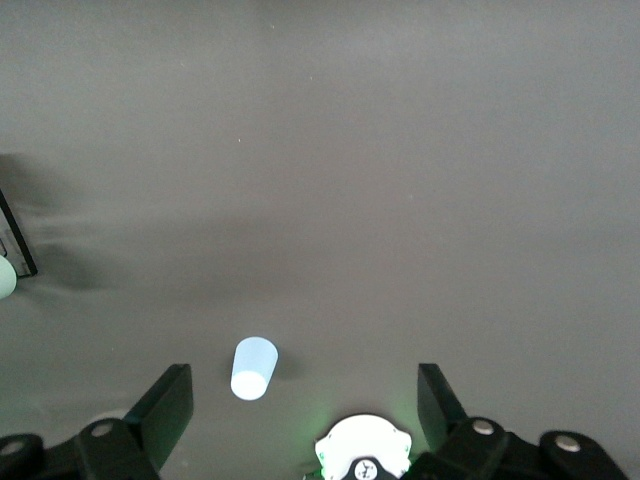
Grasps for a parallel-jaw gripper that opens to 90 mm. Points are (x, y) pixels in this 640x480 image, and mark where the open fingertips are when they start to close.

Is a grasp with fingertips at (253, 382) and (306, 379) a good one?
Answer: No

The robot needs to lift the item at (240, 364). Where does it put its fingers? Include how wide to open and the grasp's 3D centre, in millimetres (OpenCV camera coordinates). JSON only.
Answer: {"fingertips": [[227, 368], [276, 377]], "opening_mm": 82, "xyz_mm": [-116, 217, 635]}

